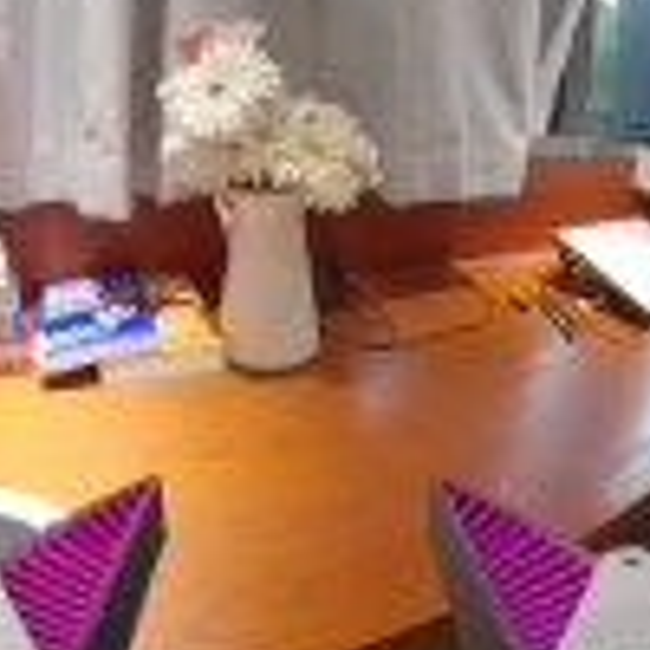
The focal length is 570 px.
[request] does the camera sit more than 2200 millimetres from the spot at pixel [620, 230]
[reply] no
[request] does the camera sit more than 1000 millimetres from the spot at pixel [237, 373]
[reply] no
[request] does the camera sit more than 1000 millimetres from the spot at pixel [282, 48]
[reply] no
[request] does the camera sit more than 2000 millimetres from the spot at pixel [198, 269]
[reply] no
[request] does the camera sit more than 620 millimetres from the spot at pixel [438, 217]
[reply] yes
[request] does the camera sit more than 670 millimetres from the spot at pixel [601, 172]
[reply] yes
